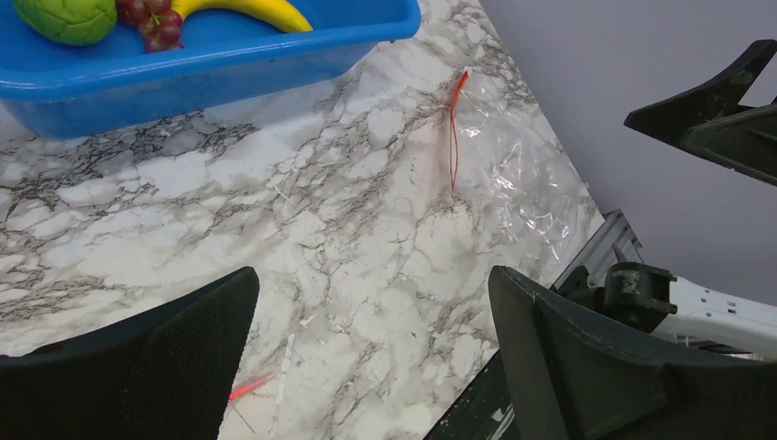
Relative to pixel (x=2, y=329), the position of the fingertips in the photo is higher.
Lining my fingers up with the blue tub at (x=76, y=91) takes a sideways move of 17.8 centimeters to the left.
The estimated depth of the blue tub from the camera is 23.2 centimeters.
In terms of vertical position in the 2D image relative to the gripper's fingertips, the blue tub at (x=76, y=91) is further up.
